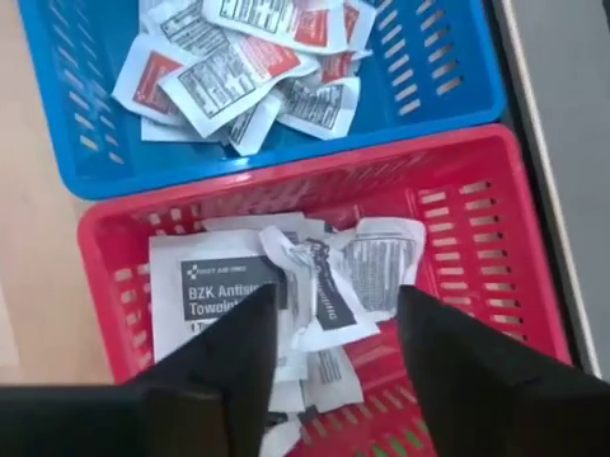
Prompt: From the camera's view, to reach the blue bin located at (432, 93), which way must the packet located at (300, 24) travel horizontally?
A: right B: left
Response: A: right

Prompt: Does the gripper undershoot the packet with its fingertips when it advances 200 millimetres in its pointing direction?
A: No B: Yes
Response: A: No

Prompt: Say the robot moves its gripper 60 millimetres forward in the direction it's pointing. Would the fingertips end up short of where they'd be level with the blue bin located at (432, 93)?
A: No B: Yes
Response: B: Yes

